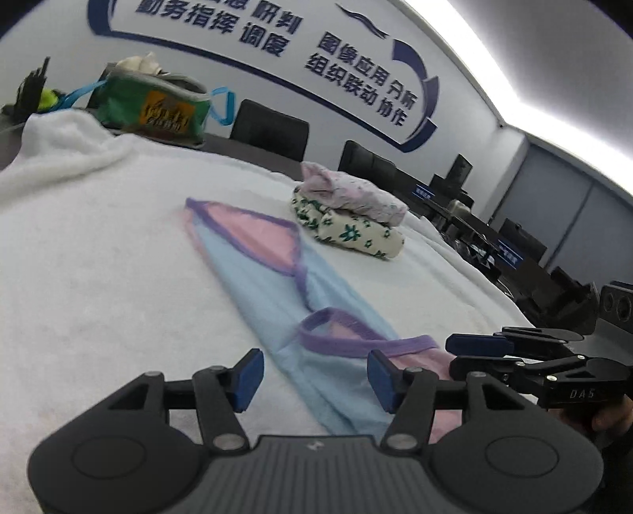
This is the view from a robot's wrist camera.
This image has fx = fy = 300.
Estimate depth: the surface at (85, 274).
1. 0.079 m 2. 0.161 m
2. 0.161 m
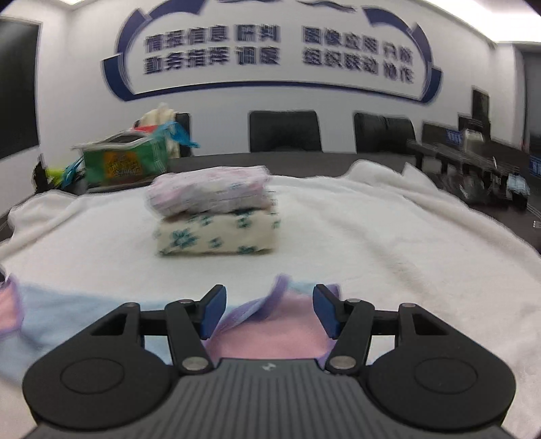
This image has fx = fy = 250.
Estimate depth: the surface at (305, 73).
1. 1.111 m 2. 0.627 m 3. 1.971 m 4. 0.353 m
3. 1.971 m
